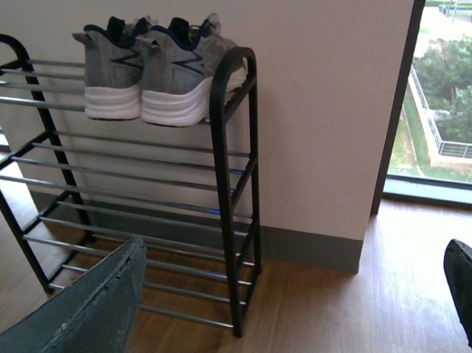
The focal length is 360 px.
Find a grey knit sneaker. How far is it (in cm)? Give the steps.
Pixel: (184, 54)
Endpoints: (186, 21), (189, 124)
Apparent size = √((189 − 186)² + (124 − 21)²) = 103 px
Physical size ≈ 13.1 cm
Depth = focal length × physical size ÷ apparent size = 360 × 13.1 ÷ 103 = 45.8 cm
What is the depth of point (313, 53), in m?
0.588
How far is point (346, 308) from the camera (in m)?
0.834
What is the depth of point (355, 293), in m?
0.866
